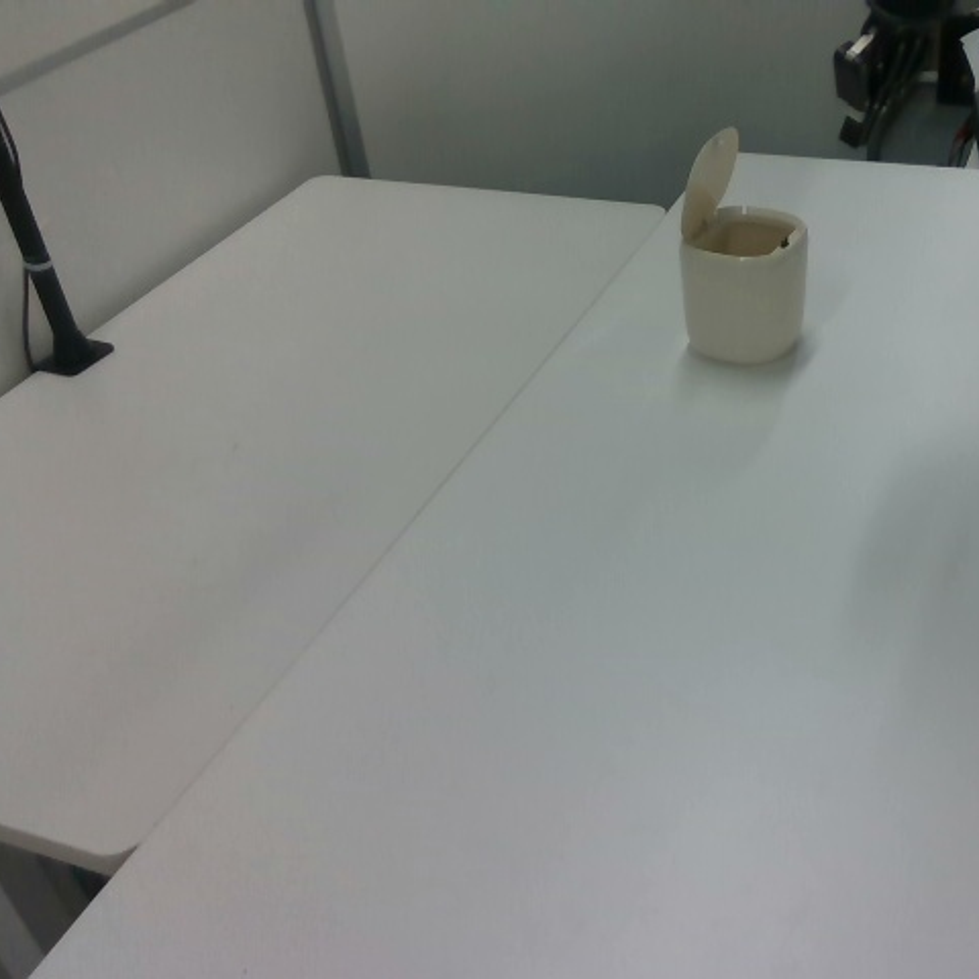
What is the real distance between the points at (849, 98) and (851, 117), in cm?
2.9
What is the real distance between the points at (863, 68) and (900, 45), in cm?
3.8
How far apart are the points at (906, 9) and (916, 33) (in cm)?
5.4
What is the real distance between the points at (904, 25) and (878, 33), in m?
0.031
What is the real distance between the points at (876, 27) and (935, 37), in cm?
9.3
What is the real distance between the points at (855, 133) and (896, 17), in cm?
11.6
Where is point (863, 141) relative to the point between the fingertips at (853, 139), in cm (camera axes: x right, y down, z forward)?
0.9, 0.2, -0.1
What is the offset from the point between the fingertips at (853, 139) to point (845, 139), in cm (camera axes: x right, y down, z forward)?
-1.0, 0.4, -1.4
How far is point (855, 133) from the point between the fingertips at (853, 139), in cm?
2.1
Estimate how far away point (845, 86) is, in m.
1.059
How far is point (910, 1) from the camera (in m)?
0.991
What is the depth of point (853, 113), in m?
1.087
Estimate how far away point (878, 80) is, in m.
1.054
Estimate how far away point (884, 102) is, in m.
1.088
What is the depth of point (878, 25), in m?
1.013
